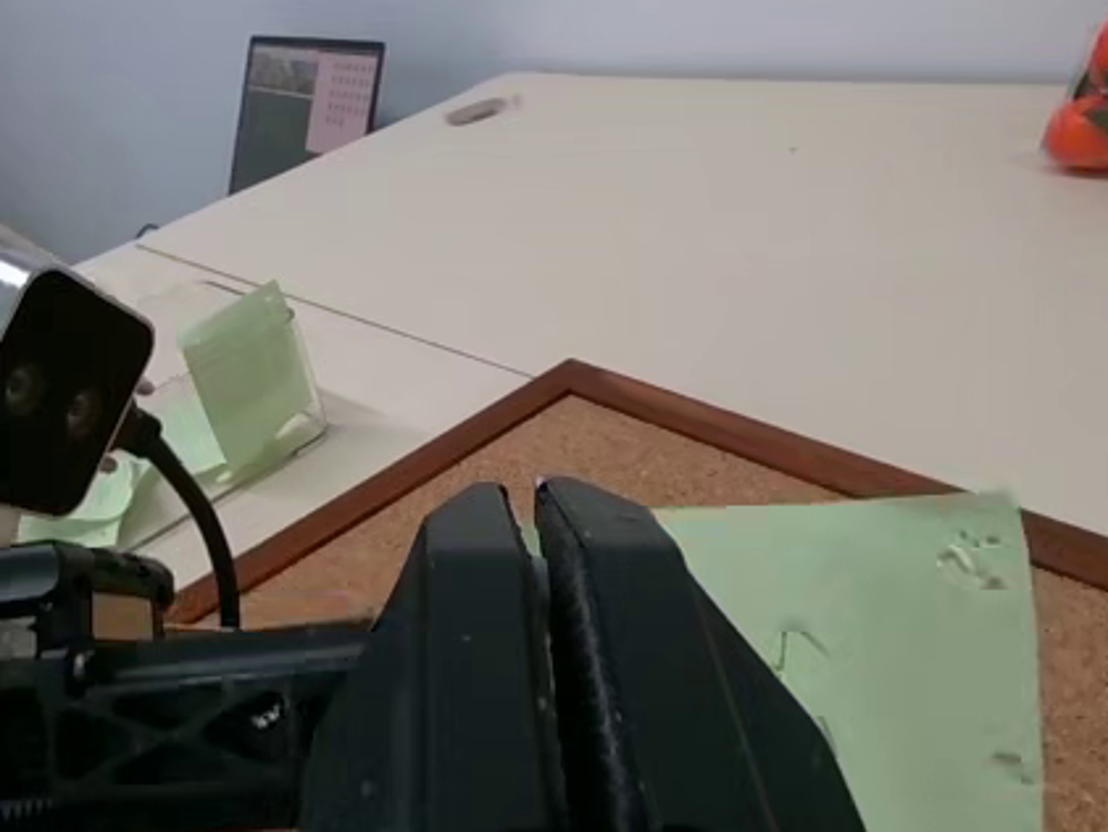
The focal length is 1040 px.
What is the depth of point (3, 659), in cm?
14.7
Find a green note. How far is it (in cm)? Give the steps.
Location: (240, 354)
Edge pixels: (227, 307), (278, 443)
Size in the image = √((278 - 227)² + (443 - 307)²) = 145 px
Actual size ≈ 5.9 cm
Distance from the camera = focal length × actual size / size in the image = 1040 × 5.9 / 145 = 42.3 cm
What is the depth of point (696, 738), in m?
0.063
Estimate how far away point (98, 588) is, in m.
0.157
